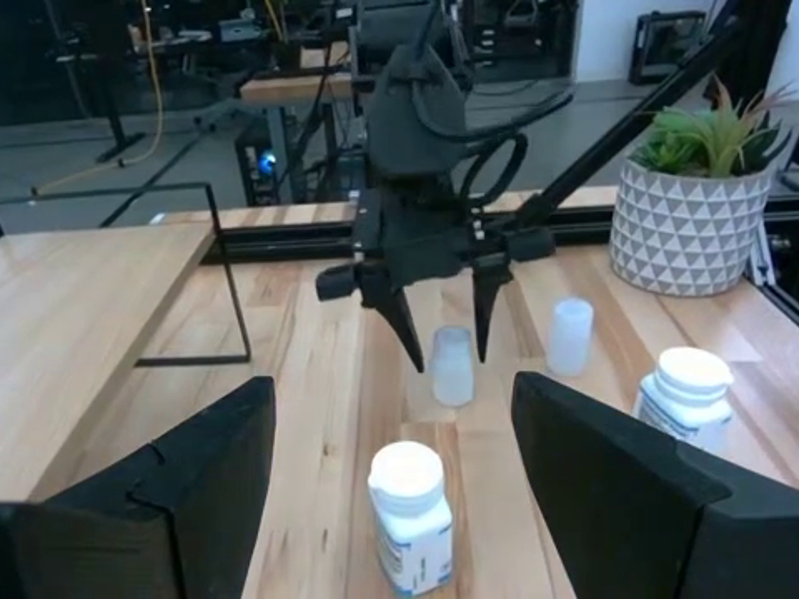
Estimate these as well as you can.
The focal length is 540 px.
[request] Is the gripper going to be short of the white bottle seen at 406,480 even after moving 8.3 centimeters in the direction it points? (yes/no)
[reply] Yes
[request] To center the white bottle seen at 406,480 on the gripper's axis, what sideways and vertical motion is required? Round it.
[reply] Right by 2 centimeters, down by 13 centimeters
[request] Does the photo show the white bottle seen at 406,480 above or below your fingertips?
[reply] Below
